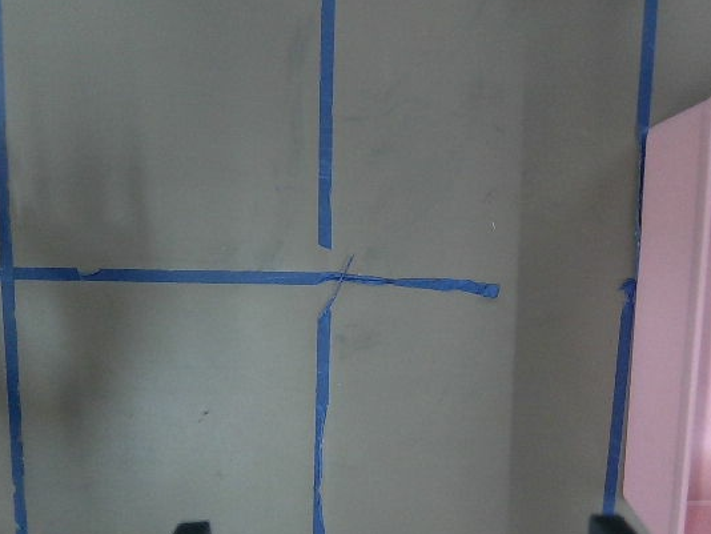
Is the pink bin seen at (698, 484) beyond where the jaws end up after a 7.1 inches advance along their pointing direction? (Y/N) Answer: Y
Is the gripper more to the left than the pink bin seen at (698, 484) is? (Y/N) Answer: Y
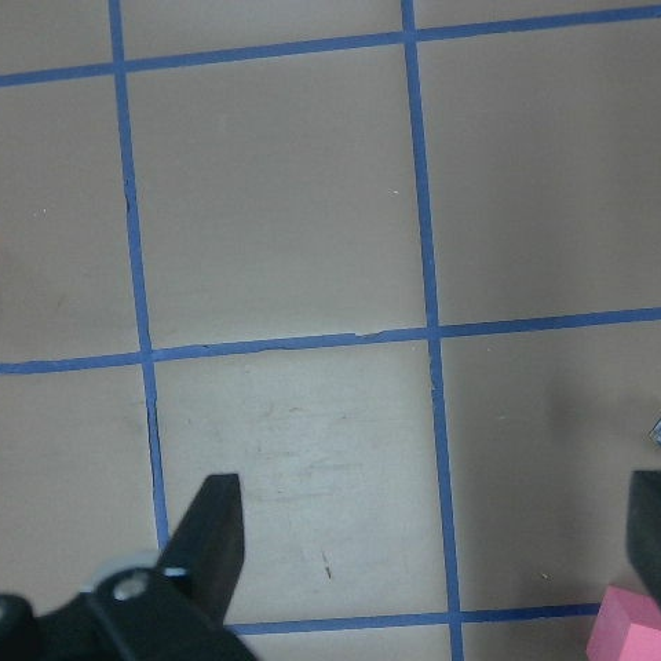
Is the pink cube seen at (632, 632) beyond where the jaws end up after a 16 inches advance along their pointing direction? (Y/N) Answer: N
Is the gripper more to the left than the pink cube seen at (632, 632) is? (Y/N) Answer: Y
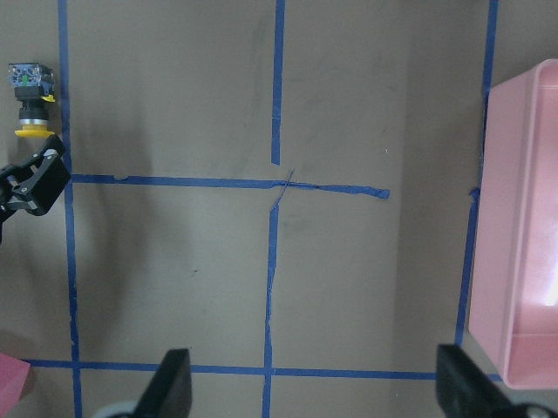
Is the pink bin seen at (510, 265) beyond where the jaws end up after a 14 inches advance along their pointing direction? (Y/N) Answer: N
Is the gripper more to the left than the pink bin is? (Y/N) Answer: Y
